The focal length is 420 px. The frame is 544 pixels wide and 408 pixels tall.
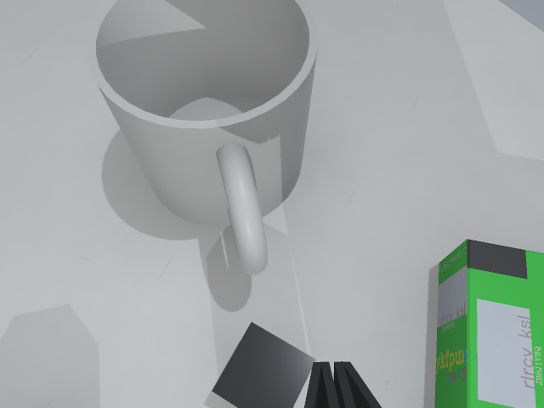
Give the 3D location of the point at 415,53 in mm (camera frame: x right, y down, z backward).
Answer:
(85, -89, -248)

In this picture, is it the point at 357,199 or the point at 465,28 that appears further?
the point at 465,28

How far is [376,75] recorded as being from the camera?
0.240 m

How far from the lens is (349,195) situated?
0.676ft

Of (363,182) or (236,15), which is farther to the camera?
(363,182)

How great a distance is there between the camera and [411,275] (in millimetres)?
188

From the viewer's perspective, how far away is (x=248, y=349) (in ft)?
0.488

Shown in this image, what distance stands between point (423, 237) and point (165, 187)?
0.120 m

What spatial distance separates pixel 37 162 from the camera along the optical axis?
21.3 centimetres

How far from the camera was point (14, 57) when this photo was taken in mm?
244

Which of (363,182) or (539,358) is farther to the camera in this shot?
(363,182)

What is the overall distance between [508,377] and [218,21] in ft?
0.586

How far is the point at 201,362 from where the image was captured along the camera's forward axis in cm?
17.2

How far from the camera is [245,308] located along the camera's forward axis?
181 millimetres

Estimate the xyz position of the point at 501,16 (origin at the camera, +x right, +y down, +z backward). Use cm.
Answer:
(14.4, -11.7, -26.2)

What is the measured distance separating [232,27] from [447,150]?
0.408ft

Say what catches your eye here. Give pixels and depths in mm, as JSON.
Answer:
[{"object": "block", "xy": [263, 371], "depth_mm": 145}]

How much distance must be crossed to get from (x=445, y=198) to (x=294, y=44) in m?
0.104
